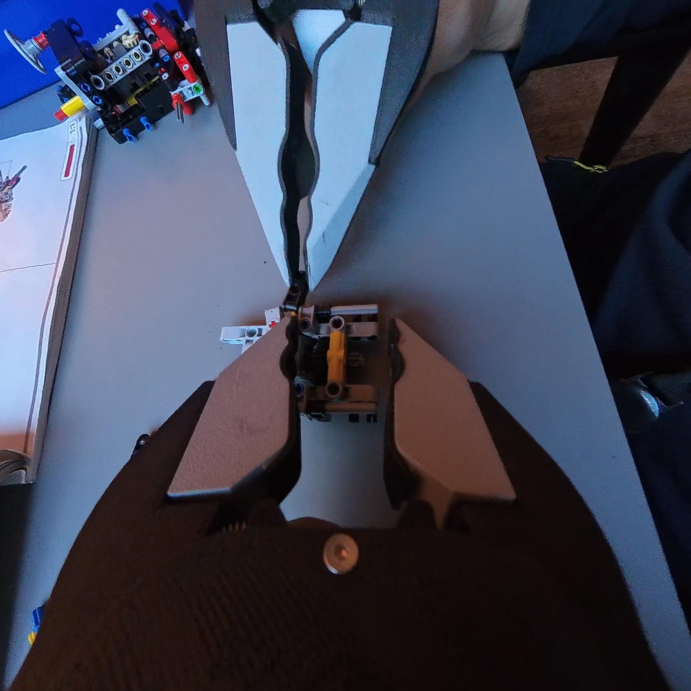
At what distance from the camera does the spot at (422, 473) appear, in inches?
2.6 in
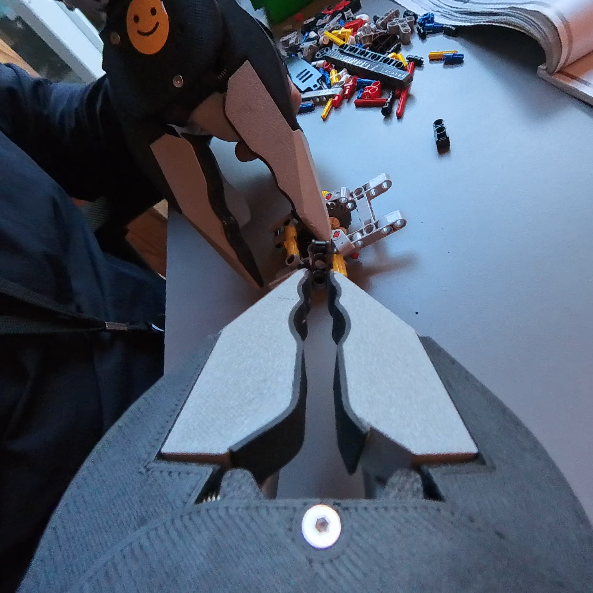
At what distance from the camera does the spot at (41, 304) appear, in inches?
9.2 in
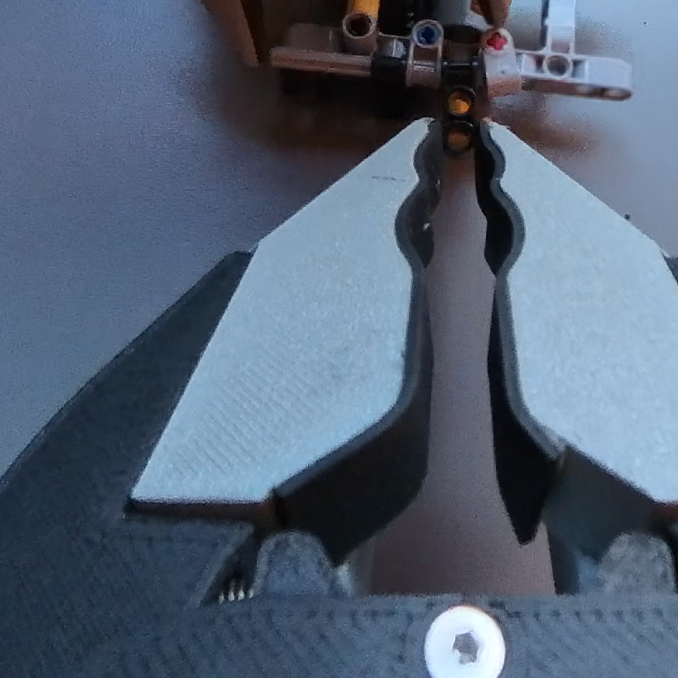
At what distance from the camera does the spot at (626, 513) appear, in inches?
2.6 in
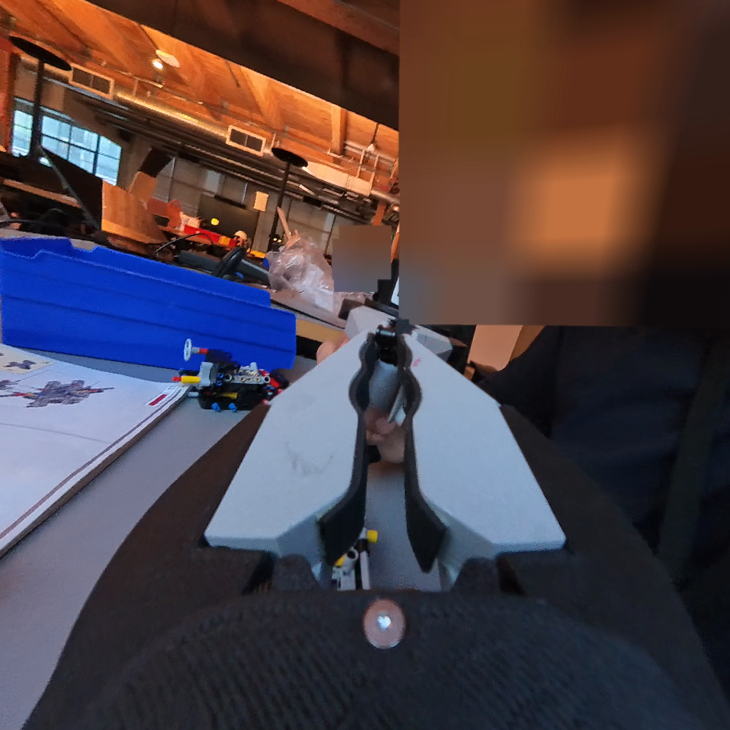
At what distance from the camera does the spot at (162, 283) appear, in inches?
16.0 in
